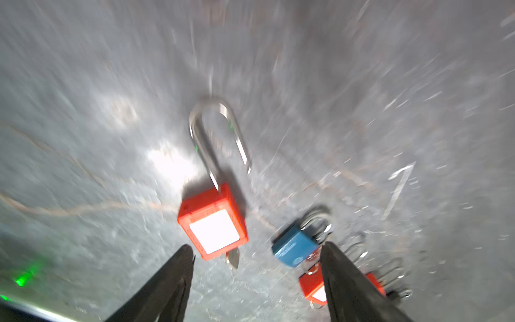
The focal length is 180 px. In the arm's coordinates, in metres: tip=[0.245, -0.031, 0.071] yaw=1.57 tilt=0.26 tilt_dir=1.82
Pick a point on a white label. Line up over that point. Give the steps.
White label: pixel (213, 223)
Going straight down, the gripper lands at: (236, 188)
Offset right in the picture ≈ -0.021 m
Offset up in the picture ≈ -0.013 m
Picture right, in the arm's axes = (cos(yaw), sin(yaw)) = (cos(1.57), sin(1.57)) = (0.001, 1.000)
Picture up, in the arm's axes = (-sin(yaw), cos(yaw)) = (-1.000, 0.001)
Move = offset right · picture right + offset up · picture up = -0.021 · (0.001, 1.000) + (-0.013) · (-1.000, 0.001) = (0.013, -0.021) m
Target = tip + move = (0.245, -0.031) + (0.013, -0.021) = (0.258, -0.052) m
Distance to move = √(0.013² + (-0.021)²) = 0.025 m
Lined up already (within 0.02 m)? 0.025 ≥ 0.02, so no
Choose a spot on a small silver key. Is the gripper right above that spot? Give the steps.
Small silver key: pixel (233, 258)
Going straight down, the gripper lands at: (236, 188)
Offset right in the picture ≈ -0.006 m
Offset up in the picture ≈ -0.070 m
Picture right, in the arm's axes = (cos(yaw), sin(yaw)) = (cos(1.57), sin(1.57)) = (0.001, 1.000)
Picture up, in the arm's axes = (-sin(yaw), cos(yaw)) = (-1.000, 0.001)
Move = offset right · picture right + offset up · picture up = -0.006 · (0.001, 1.000) + (-0.070) · (-1.000, 0.001) = (0.070, -0.006) m
Target = tip + move = (0.245, -0.031) + (0.070, -0.006) = (0.315, -0.037) m
Distance to move = √(0.070² + (-0.006)²) = 0.070 m
Lined up (within 0.02 m)? 0.070 ≥ 0.02, so no
